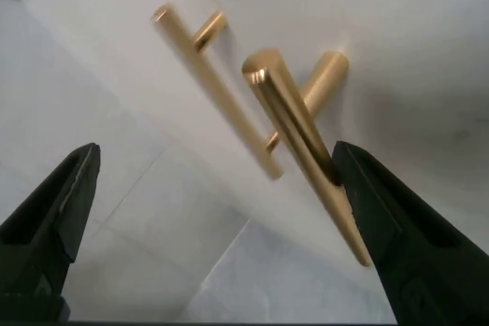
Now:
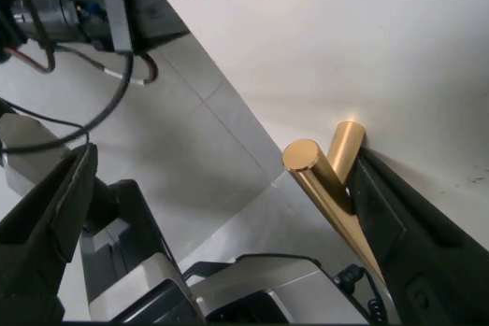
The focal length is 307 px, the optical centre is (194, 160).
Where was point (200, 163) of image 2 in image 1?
[107, 299]
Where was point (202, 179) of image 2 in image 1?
[114, 316]
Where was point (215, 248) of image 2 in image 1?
out of view
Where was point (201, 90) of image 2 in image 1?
[92, 225]
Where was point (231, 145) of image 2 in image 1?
[140, 271]
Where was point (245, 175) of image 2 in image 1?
[164, 297]
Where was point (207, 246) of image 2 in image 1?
out of view
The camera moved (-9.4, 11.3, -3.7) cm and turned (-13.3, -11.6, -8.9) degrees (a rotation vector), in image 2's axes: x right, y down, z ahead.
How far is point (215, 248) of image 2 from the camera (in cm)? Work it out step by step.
Same point in image 1: out of view, so can't triangulate
Depth by eye ≈ 93.6 cm
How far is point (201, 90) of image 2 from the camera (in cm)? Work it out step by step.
Same point in image 1: (92, 225)
Lens distortion: small
With the camera's turn undone = (92, 225) rotated by (13.3, 11.6, 8.9) degrees = (156, 141)
Disparity in y = 141 − 90 = 51 px
Pixels from centre = 141 − 160 = -19 px
Depth = (focal length × move down − pixels from centre × move ahead) ÷ disparity = (307 × 11.3 − (-19) × (-3.7)) ÷ 51 = (3469.1 − 70.3) ÷ 51 = 3398.8 ÷ 51 = 66.6 cm
